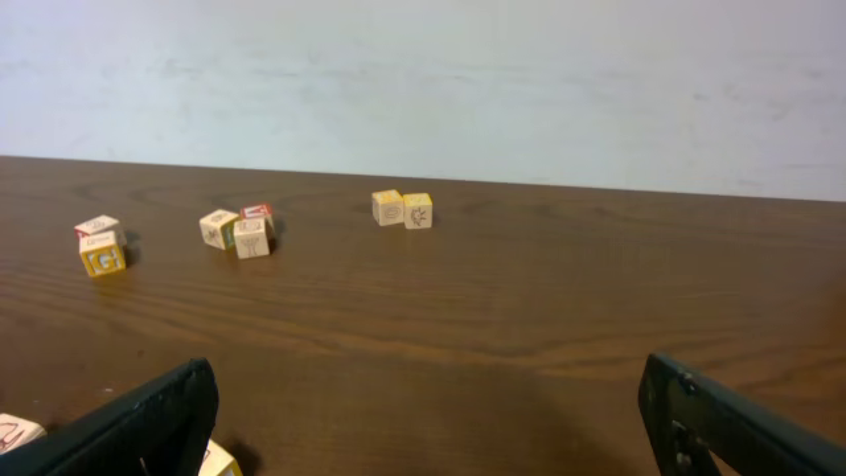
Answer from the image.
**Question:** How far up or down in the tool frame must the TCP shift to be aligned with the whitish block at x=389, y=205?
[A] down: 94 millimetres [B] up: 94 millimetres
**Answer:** [A] down: 94 millimetres

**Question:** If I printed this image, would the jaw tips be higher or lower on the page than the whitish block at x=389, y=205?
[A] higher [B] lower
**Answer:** [B] lower

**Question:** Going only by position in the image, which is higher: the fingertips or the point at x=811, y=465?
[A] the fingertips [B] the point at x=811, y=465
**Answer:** [A] the fingertips

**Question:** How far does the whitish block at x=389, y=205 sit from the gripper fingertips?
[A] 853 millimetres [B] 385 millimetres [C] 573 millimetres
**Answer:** [B] 385 millimetres

